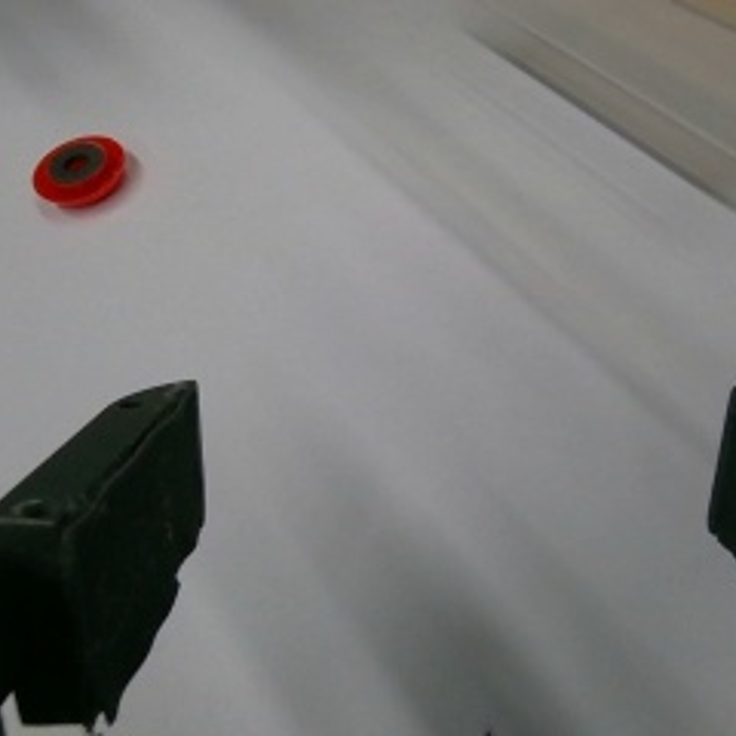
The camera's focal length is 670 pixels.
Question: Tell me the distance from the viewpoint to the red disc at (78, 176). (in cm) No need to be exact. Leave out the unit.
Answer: 21

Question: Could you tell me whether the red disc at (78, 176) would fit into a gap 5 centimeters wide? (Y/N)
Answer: Y.

